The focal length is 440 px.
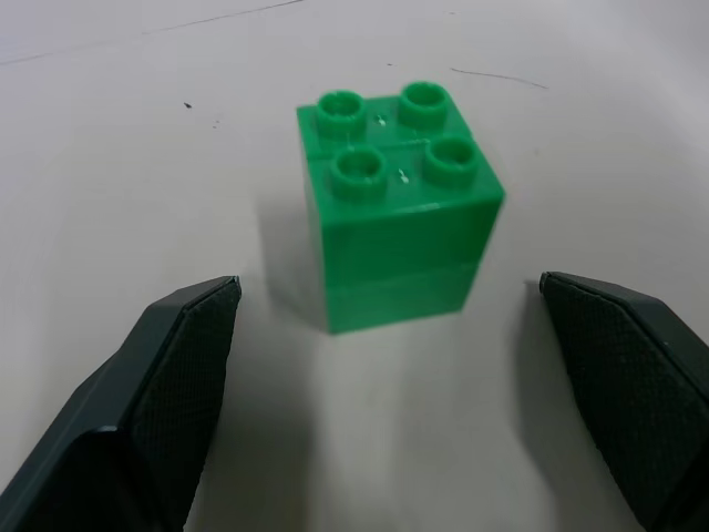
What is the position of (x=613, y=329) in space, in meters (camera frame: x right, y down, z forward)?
(0.043, 0.010, 0.073)

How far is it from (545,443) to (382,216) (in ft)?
0.187

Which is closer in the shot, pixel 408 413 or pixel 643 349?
pixel 643 349

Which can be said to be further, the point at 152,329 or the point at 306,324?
the point at 306,324

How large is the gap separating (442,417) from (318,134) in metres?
0.062

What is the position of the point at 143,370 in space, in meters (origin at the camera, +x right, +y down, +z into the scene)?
(-0.029, 0.014, 0.060)

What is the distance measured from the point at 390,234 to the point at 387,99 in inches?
1.26

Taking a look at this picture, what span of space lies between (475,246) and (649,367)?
0.112 feet

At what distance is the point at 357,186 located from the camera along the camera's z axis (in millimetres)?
71

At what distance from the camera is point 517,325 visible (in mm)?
102

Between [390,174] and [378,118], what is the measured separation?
17 mm

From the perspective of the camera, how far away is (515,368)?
96 mm

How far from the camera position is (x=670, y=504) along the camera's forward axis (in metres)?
0.061

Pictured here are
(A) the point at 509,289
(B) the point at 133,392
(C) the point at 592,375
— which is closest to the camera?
(B) the point at 133,392

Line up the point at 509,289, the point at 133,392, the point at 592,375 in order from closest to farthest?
the point at 133,392 < the point at 592,375 < the point at 509,289

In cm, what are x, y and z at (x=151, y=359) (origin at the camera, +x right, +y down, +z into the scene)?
(-2.9, 1.3, 6.1)

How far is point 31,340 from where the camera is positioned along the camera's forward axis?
0.101 meters

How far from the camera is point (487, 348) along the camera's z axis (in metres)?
0.098

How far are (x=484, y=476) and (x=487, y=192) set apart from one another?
53mm

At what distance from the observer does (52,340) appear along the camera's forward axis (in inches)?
3.98

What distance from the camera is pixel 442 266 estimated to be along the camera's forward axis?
0.085m

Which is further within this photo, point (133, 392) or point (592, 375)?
point (592, 375)

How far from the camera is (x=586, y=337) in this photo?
81mm
